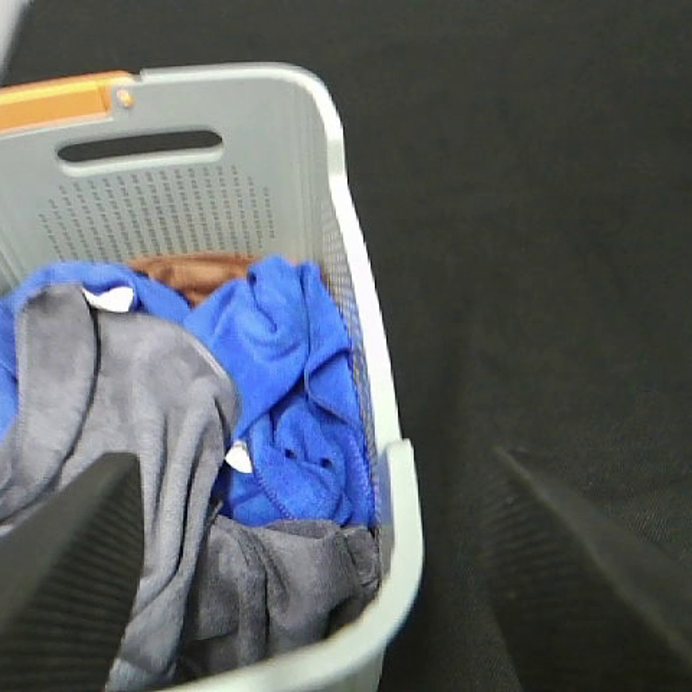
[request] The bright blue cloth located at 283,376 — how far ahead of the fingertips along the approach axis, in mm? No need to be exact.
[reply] 298 mm
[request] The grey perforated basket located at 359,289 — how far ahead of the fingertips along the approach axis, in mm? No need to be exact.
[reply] 243 mm
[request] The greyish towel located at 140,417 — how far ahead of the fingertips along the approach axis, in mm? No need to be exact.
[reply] 260 mm
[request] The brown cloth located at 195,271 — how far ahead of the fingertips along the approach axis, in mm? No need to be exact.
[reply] 425 mm
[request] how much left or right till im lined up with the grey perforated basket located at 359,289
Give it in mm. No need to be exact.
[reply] 29 mm right
